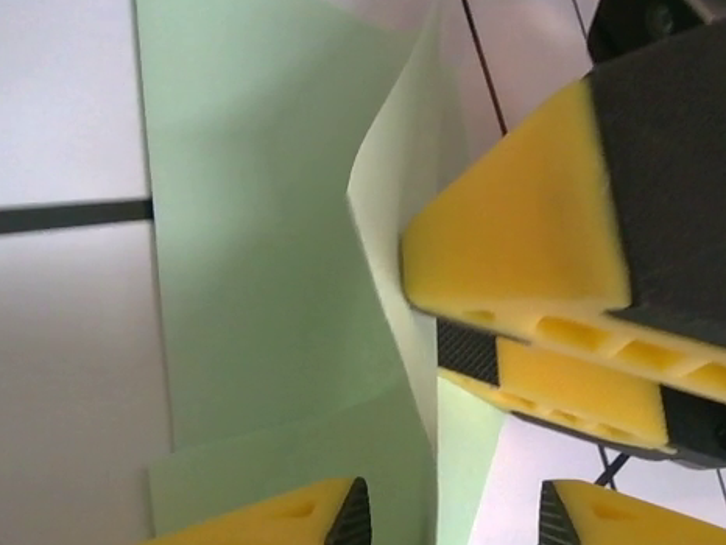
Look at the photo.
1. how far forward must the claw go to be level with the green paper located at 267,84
Close to 2.4 in.
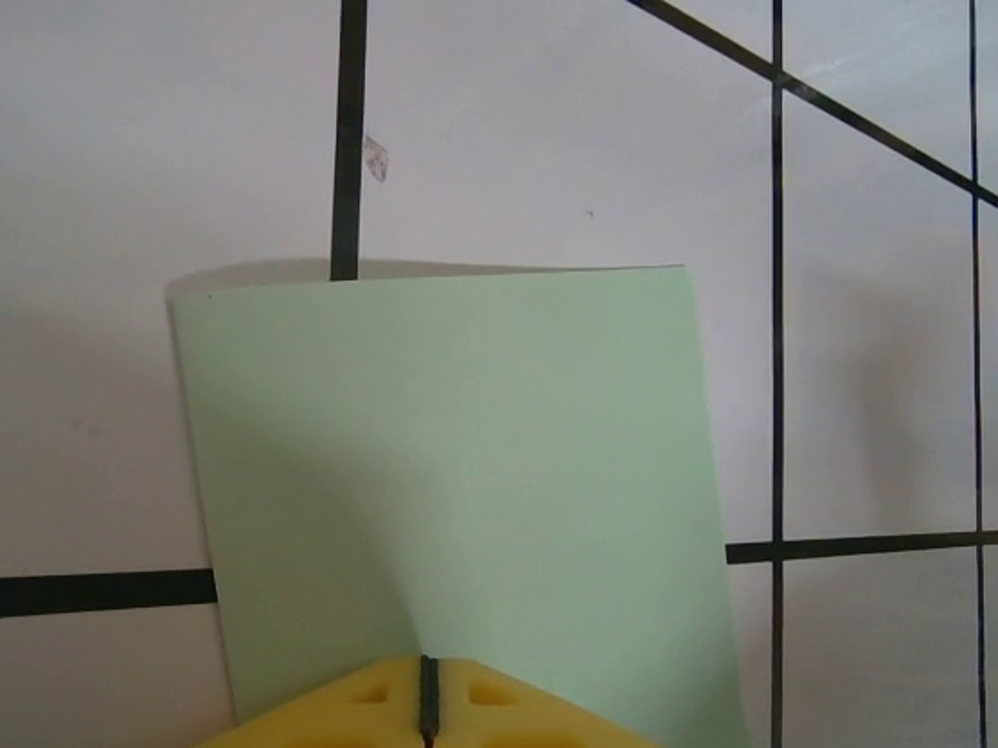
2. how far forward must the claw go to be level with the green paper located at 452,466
Close to 0.8 in.
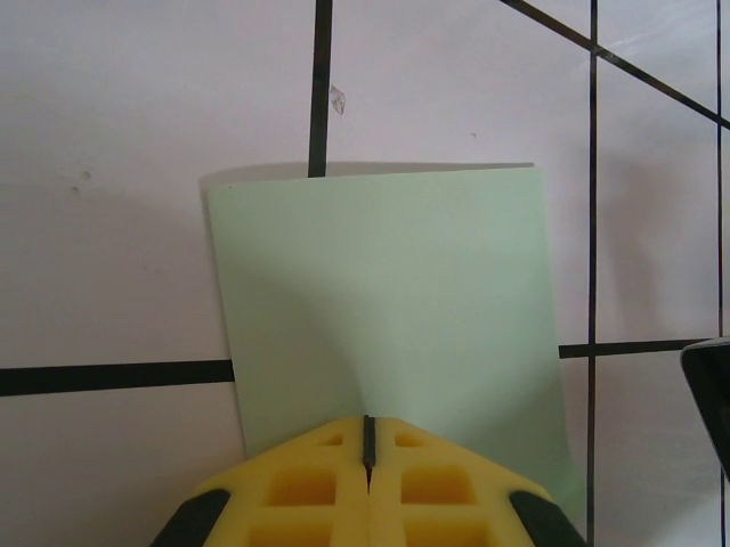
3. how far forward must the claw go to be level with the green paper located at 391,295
Close to 0.8 in.
